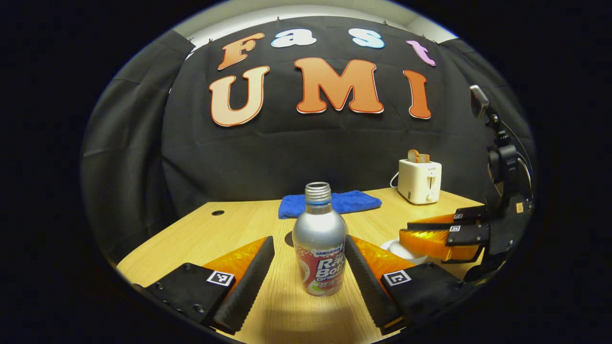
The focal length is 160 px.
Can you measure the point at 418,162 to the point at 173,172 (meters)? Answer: 1.092 m
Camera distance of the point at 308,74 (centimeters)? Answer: 51.0 cm
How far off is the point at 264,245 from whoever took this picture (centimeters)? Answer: 12.6 cm
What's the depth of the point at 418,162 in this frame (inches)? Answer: 17.6 in
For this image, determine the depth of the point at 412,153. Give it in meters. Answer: 0.480 m
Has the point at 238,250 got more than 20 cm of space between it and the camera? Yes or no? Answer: no
